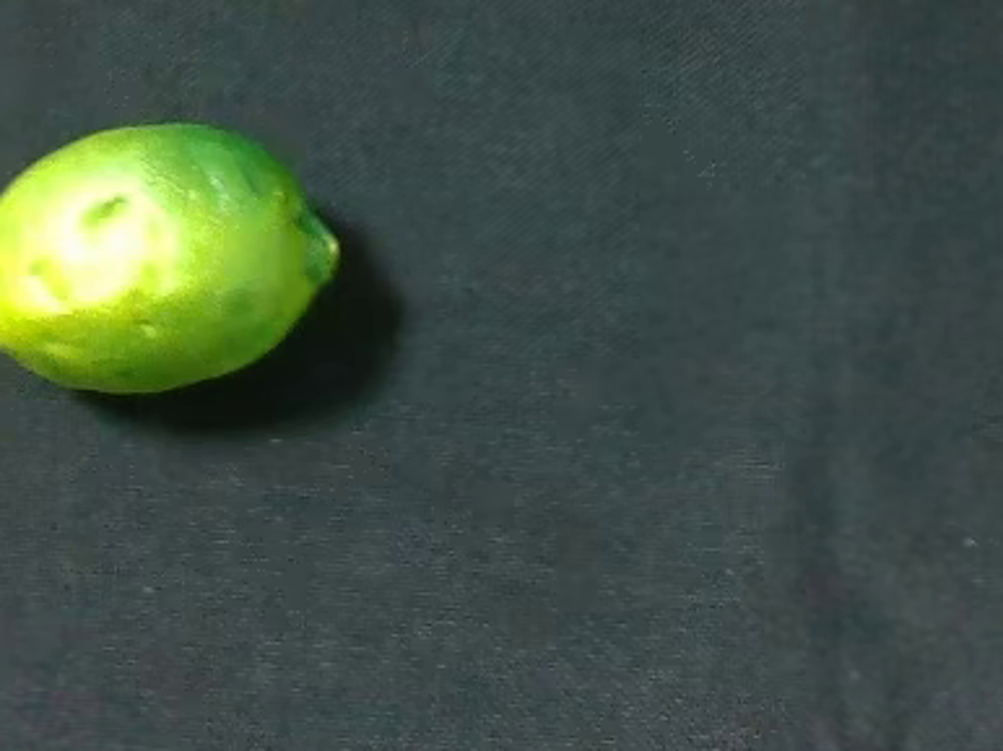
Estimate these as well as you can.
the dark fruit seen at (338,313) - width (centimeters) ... no dark fruit visible
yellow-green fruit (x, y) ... (149,261)
